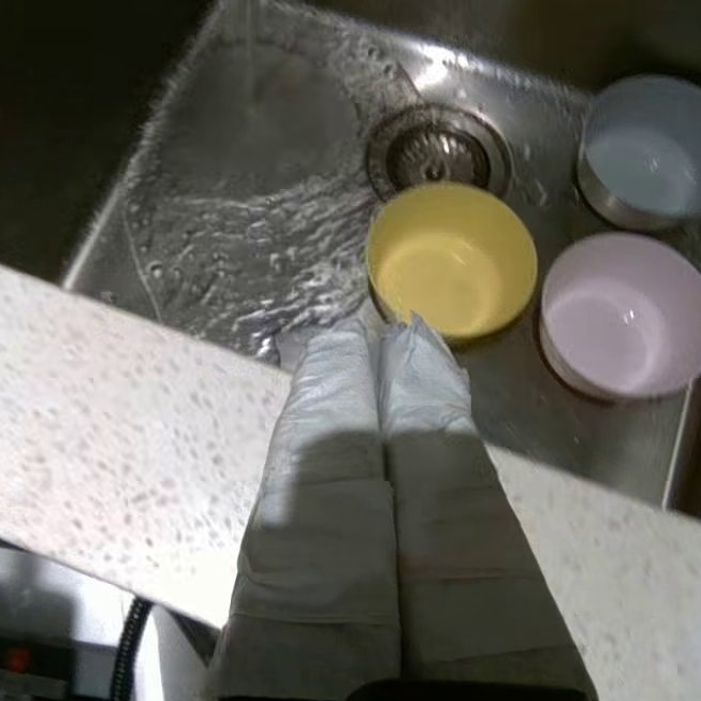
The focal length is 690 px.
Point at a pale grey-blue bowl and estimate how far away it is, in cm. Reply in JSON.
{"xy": [659, 149], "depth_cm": 53.4}
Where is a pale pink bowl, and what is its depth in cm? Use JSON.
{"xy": [626, 314], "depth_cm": 50.3}
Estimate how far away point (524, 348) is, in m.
0.505
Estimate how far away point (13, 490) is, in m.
0.255
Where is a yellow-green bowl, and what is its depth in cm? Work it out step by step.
Pixel: (451, 258)
Edges: (369, 227), (534, 294)
Span in the image = sqrt((534 - 369)^2 + (294 - 227)^2) = 178 px
Real span: about 12.3 cm
Distance from the camera = focal length * real span / span in the image = 690 * 12.3 / 178 = 47.7 cm
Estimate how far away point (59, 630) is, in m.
0.818
